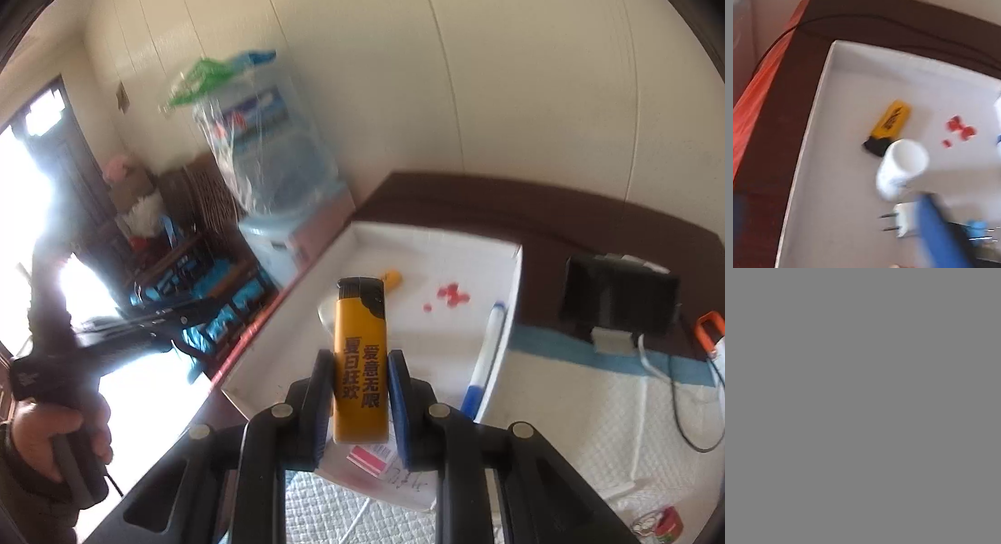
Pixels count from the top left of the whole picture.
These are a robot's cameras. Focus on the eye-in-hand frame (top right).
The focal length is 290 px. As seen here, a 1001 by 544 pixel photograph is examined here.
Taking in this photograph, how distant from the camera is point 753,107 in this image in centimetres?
31.9

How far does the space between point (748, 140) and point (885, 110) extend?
15.7 cm

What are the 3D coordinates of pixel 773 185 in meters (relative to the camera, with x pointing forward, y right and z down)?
(0.257, -0.085, 0.048)

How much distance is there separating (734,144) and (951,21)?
0.44 m

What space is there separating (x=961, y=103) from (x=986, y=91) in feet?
0.14

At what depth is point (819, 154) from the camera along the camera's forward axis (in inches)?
11.20

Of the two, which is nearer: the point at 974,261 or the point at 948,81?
the point at 974,261

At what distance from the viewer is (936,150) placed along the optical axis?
31.8cm

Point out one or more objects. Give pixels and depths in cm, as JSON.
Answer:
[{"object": "white tray", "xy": [805, 209], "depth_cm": 24.6}]

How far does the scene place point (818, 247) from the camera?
0.23 metres

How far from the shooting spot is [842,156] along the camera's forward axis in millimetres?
289

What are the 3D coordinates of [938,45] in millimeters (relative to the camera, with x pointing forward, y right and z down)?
(450, 118, -141)

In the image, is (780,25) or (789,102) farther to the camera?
(780,25)

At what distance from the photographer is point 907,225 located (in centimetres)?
23.4

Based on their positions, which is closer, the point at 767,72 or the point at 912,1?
the point at 767,72

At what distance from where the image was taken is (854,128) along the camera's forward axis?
0.31m

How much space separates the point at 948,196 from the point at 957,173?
1.30 inches

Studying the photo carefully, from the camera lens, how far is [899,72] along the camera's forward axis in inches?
14.36
